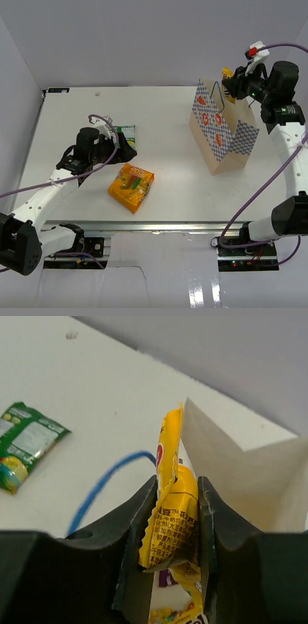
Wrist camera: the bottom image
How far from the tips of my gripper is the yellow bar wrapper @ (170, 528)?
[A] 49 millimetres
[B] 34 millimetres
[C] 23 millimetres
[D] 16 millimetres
[A]
